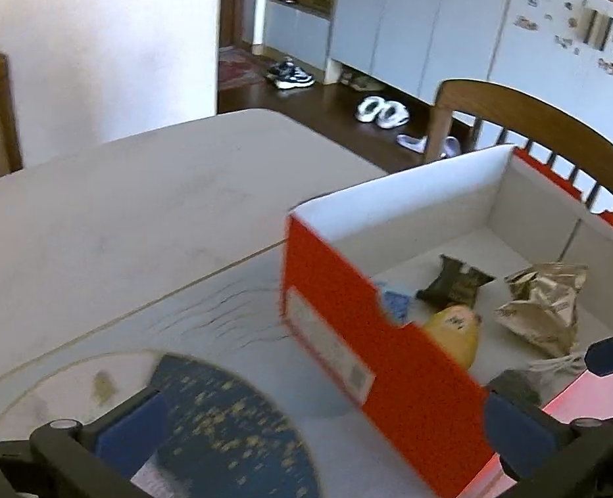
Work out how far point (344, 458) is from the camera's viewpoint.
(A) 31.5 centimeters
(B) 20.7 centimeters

A

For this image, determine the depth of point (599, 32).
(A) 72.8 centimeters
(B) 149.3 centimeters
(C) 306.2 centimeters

B

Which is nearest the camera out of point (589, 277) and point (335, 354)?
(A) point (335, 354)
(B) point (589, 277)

A

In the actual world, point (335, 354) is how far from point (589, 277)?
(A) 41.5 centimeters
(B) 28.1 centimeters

B

